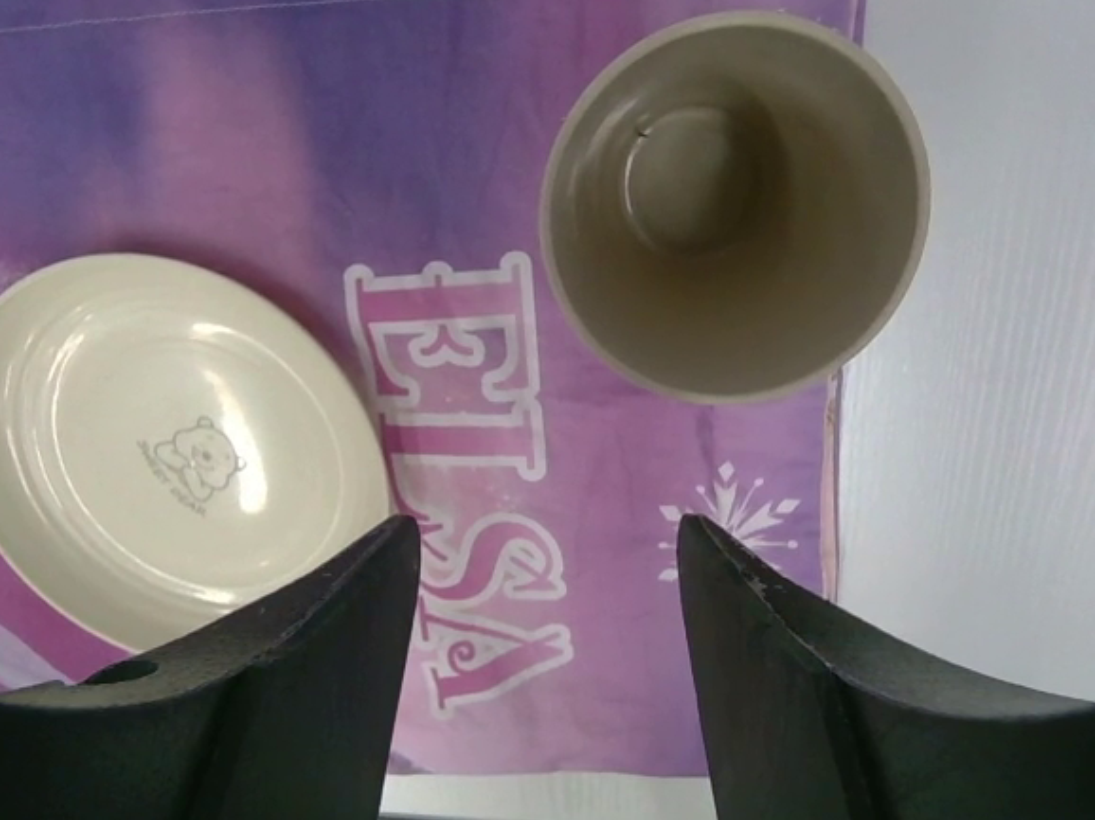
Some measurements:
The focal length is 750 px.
> If I push the beige cup from its right side, will it move toward the centre or away from the centre of the photo?
toward the centre
> Should a planner that only sees the left half of the picture be able to grasp the beige cup?
no
> If the plate at x=171, y=455 were dragged vertically to the bottom of the photo, would the bottom-right quarter contain it?
no
> Moving the plate at x=171, y=455 the least distance sideways to touch a side border, which border, left or right, would it touch?
left
